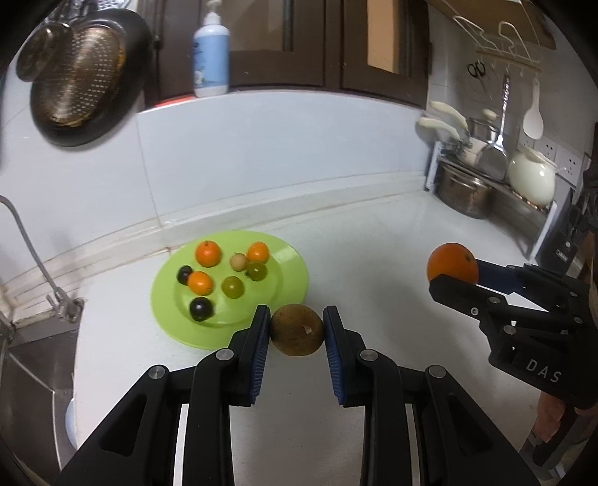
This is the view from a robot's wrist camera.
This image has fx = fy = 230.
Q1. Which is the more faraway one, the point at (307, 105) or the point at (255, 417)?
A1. The point at (307, 105)

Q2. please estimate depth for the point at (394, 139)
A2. 19.1 inches

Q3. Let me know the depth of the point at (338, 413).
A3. 7.1 inches

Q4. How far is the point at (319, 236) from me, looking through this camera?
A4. 16.3 inches

